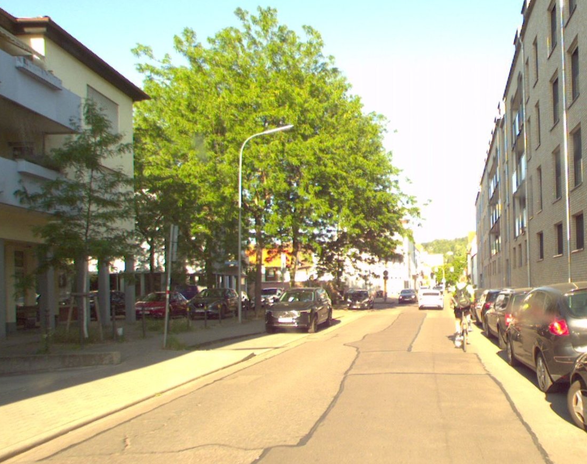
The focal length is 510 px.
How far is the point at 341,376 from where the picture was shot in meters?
8.90

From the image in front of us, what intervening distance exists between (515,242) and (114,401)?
2712cm

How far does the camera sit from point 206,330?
20.4m

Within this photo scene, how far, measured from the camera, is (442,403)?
6.23 metres

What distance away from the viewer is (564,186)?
17495 mm

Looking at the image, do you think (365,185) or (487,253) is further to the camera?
(487,253)

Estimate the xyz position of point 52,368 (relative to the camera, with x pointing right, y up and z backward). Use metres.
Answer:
(-4.90, -2.90, -11.95)

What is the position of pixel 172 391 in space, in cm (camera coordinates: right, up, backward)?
(-196, -270, -916)

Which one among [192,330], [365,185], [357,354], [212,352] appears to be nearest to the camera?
[357,354]

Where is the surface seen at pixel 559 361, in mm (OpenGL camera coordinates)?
(3734, -1773, -6493)

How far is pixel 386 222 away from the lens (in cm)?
3236

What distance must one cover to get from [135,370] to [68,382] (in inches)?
60.5

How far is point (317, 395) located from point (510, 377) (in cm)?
342

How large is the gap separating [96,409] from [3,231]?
10.7 meters

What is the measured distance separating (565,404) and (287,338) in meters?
12.4

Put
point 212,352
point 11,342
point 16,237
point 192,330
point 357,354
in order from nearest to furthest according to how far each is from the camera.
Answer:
1. point 357,354
2. point 212,352
3. point 11,342
4. point 16,237
5. point 192,330

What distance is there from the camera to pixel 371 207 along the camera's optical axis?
29667mm

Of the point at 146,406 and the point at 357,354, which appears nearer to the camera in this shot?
the point at 146,406

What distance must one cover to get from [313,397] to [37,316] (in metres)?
15.8

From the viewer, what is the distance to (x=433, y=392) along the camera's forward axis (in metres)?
6.92

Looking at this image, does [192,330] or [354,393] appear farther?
[192,330]

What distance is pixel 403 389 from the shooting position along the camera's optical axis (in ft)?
23.5

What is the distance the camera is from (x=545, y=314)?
23.0ft
